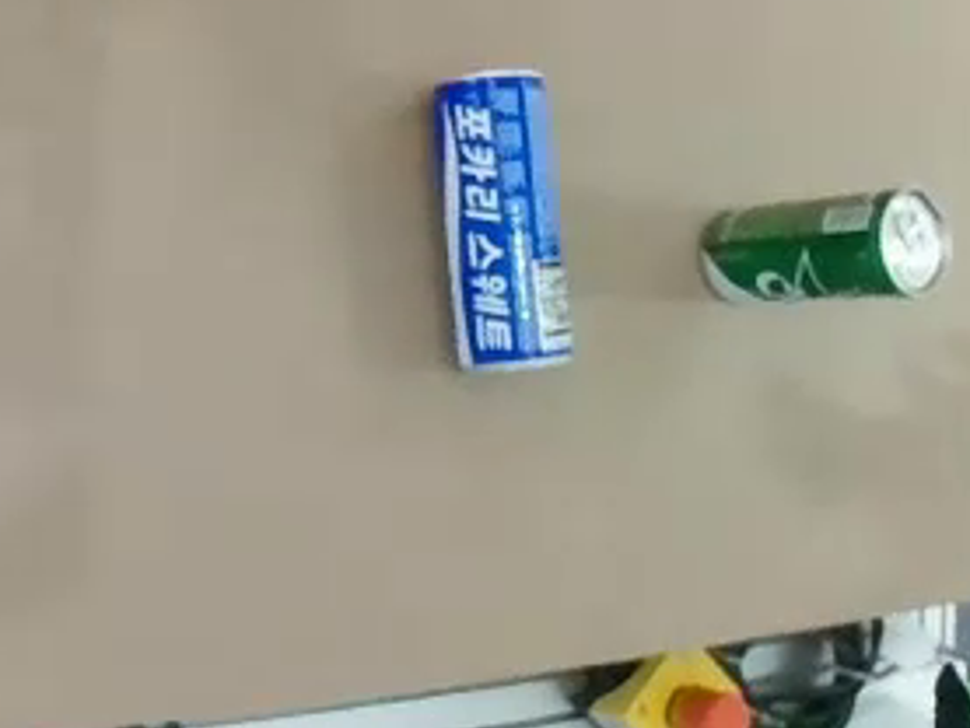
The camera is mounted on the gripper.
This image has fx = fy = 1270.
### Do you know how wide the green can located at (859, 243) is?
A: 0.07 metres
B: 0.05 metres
B

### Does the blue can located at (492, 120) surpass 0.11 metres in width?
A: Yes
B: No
B

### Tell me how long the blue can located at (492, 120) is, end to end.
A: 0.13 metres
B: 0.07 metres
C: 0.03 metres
A

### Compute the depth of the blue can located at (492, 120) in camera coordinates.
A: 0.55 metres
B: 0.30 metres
A

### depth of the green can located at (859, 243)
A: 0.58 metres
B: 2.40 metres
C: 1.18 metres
A

